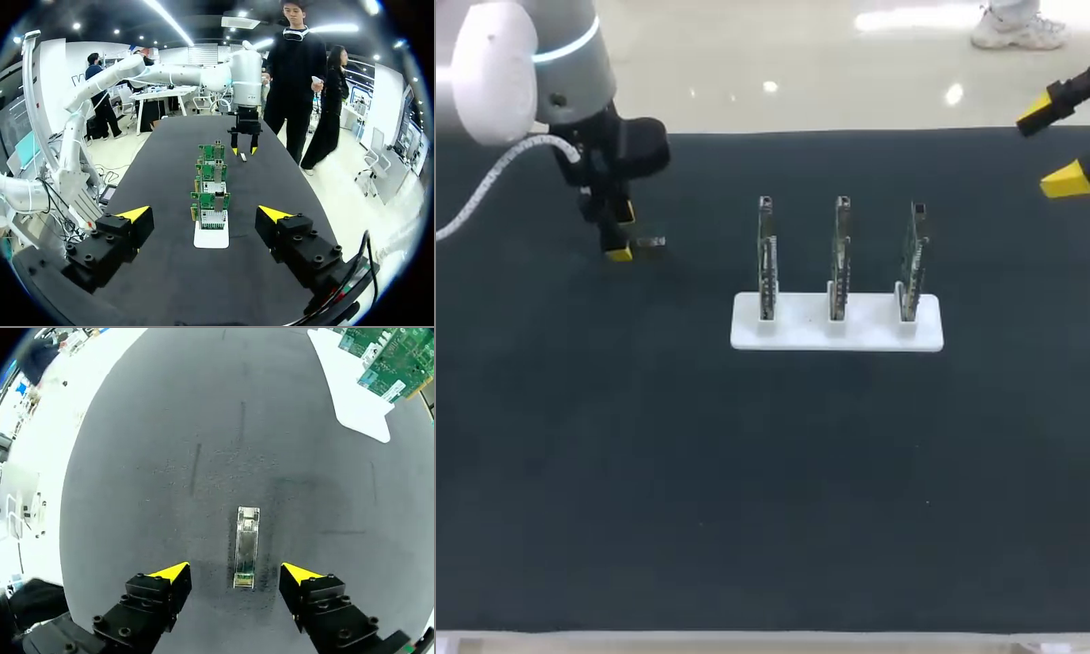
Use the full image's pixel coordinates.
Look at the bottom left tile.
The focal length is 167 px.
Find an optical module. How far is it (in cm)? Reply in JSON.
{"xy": [245, 549], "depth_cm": 11.3}
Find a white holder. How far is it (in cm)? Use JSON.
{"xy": [352, 390], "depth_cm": 13.3}
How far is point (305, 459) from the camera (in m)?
0.124
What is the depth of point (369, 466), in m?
0.125
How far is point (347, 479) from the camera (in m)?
0.123
